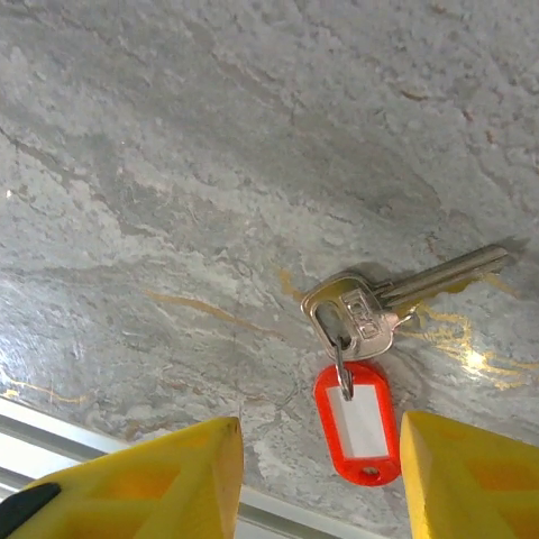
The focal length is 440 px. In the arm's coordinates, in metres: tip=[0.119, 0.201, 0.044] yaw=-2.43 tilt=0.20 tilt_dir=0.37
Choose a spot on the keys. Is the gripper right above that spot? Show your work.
Keys: pixel (389, 302)
Going straight down, the gripper lands at: (342, 353)
Offset right in the image ≈ 0.012 m
Offset up in the image ≈ 0.016 m
Image right, in the arm's axes = (cos(yaw), sin(yaw)) = (cos(-2.43), sin(-2.43)) = (-0.757, -0.653)
Image up, in the arm's axes = (-sin(yaw), cos(yaw)) = (0.653, -0.757)
Move = offset right × image right + offset up × image up = 0.012 × (-0.757, -0.653) + 0.016 × (0.653, -0.757) = (0.001, -0.020) m
Target = tip + move = (0.119, 0.201) + (0.001, -0.020) = (0.120, 0.181) m
Distance to move = √(0.001² + (-0.020)²) = 0.02002 m
Lined up (within 0.02 m)? 0.02002 ≥ 0.02, so no
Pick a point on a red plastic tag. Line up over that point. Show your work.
Red plastic tag: pixel (352, 423)
Going straight down, the gripper lands at: (342, 353)
Offset right in the image ≈ 0.003 m
Offset up in the image ≈ -0.025 m
Image right, in the arm's axes = (cos(yaw), sin(yaw)) = (cos(-2.43), sin(-2.43)) = (-0.757, -0.653)
Image up, in the arm's axes = (-sin(yaw), cos(yaw)) = (0.653, -0.757)
Move = offset right × image right + offset up × image up = 0.003 × (-0.757, -0.653) + (-0.025) × (0.653, -0.757) = (-0.019, 0.017) m
Target = tip + move = (0.119, 0.201) + (-0.019, 0.017) = (0.100, 0.218) m
Distance to move = √((-0.019)² + 0.017²) = 0.025 m
Lined up before moving (within 0.02 m)? 0.025 ≥ 0.02, so no
